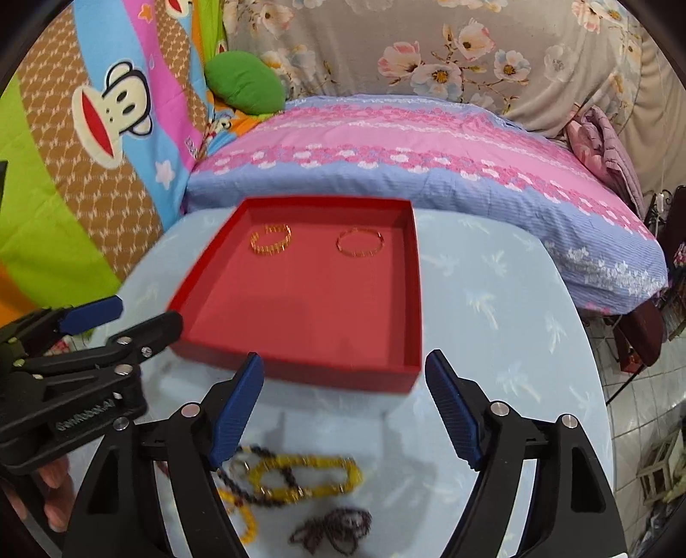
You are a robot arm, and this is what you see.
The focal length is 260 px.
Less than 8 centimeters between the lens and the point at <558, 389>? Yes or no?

no

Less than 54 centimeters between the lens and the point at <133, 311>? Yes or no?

yes

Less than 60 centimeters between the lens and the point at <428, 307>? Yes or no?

yes

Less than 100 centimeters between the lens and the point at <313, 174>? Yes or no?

yes

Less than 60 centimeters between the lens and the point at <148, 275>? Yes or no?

yes

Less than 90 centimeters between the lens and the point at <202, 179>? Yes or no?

yes

